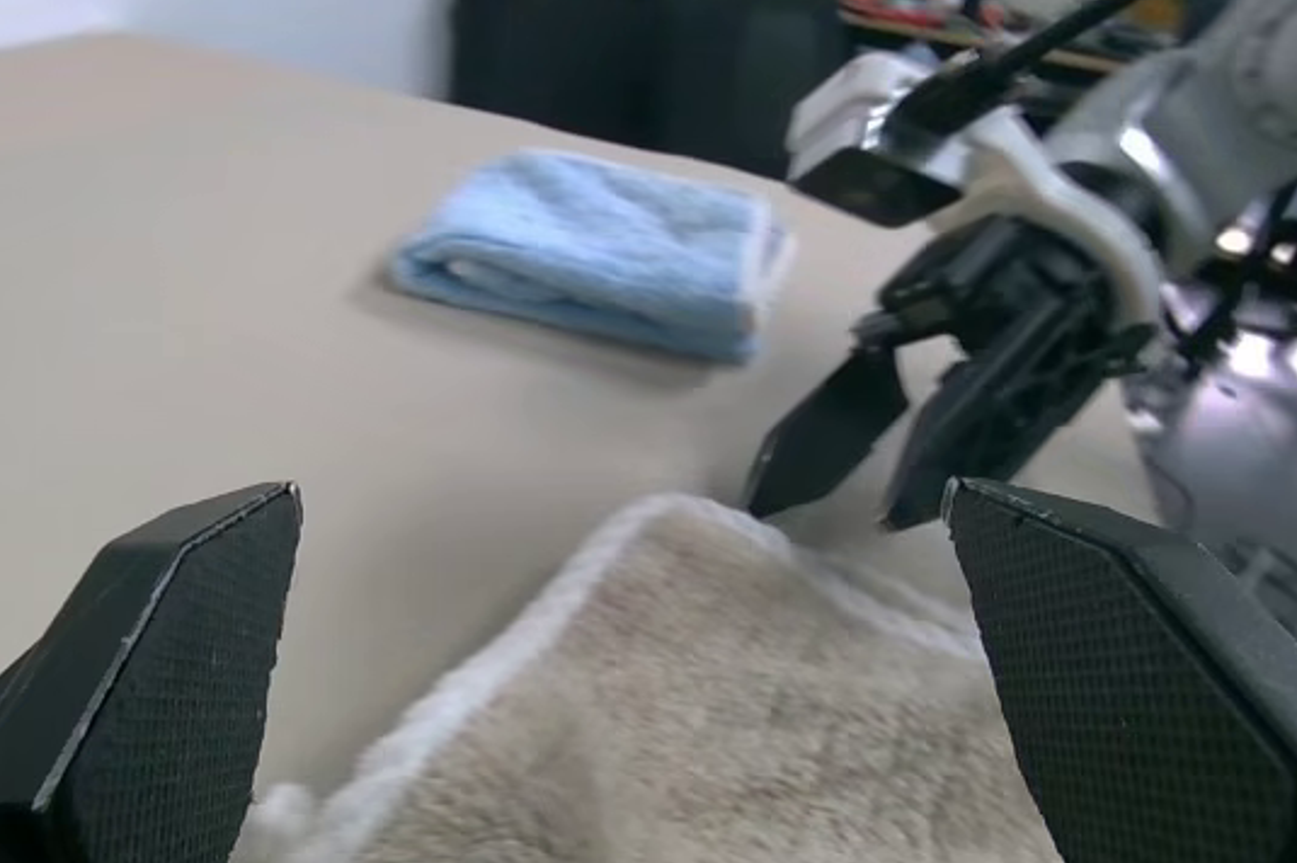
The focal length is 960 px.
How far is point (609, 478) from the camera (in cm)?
30.4
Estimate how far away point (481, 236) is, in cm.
40.1
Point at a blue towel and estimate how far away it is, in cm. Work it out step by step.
Location: (556, 238)
Edge pixels: (437, 212), (775, 286)
Size in the image = √((775 − 437)² + (286 − 212)²) = 346 px
Actual size ≈ 14.9 cm
Depth = focal length × actual size ÷ size in the image = 960 × 14.9 ÷ 346 = 41.3 cm
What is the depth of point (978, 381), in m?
0.233
